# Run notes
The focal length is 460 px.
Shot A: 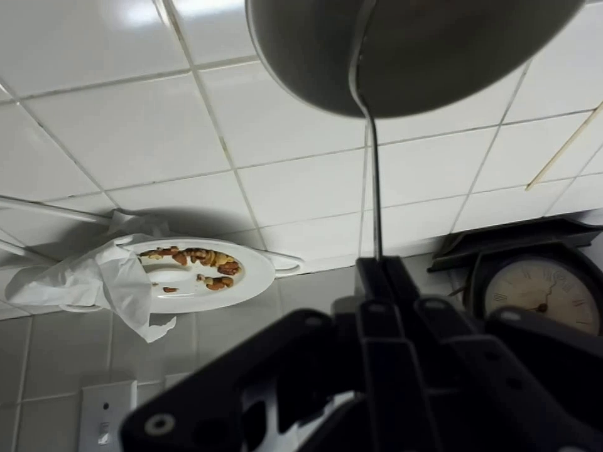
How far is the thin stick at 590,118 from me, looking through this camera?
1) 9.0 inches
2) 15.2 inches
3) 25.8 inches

2

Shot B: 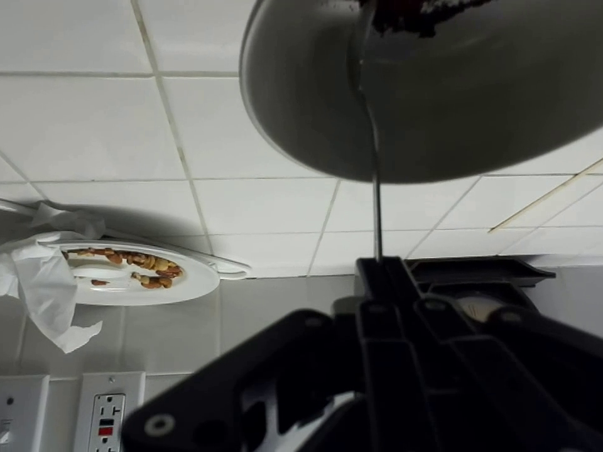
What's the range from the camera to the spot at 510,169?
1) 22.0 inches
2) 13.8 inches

2

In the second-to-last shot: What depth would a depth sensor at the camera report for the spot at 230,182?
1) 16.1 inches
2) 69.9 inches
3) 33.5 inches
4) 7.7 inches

1

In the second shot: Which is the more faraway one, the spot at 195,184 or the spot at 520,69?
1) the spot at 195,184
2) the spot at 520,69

1

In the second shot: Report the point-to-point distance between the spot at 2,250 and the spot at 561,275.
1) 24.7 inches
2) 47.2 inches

1

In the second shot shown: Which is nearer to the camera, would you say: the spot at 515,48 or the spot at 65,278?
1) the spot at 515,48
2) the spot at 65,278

1

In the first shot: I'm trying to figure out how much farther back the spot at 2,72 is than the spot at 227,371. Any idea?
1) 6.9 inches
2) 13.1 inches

1

